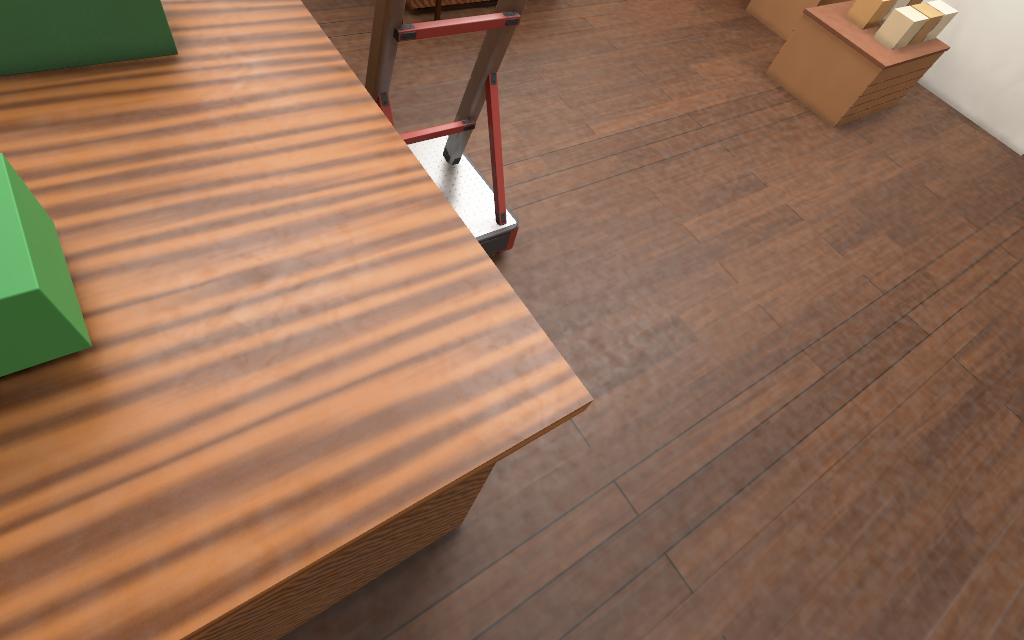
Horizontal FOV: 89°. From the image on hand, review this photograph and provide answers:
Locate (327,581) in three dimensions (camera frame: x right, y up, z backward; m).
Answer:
(-0.377, -0.534, -1.060)

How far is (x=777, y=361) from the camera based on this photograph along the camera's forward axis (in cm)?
213.6

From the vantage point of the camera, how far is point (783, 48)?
3366mm

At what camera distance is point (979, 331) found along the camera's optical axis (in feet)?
8.21

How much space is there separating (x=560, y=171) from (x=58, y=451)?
2240mm

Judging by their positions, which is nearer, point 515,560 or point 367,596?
point 367,596

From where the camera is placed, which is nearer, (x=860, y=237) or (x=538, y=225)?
(x=538, y=225)

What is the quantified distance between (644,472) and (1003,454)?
1596 millimetres

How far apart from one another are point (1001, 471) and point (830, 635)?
1144mm

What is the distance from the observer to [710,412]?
1932mm

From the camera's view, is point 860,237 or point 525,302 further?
point 860,237

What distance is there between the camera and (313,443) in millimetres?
658

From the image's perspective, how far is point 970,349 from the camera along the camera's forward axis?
7.931ft

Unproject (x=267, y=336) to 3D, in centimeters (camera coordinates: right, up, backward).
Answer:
(-34.2, -2.3, -72.5)

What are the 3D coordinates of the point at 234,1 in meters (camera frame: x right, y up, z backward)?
(-0.609, 0.699, -1.139)

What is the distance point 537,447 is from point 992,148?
4083 mm

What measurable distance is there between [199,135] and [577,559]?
4.688 ft

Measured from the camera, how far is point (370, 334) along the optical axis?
759 mm

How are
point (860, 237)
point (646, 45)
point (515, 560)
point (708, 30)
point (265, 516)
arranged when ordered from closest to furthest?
point (265, 516) → point (515, 560) → point (860, 237) → point (646, 45) → point (708, 30)

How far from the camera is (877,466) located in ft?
6.41

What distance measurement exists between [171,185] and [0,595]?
58.5 centimetres

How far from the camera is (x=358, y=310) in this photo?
0.78m

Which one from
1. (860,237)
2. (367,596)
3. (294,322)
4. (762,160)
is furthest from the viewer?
(762,160)
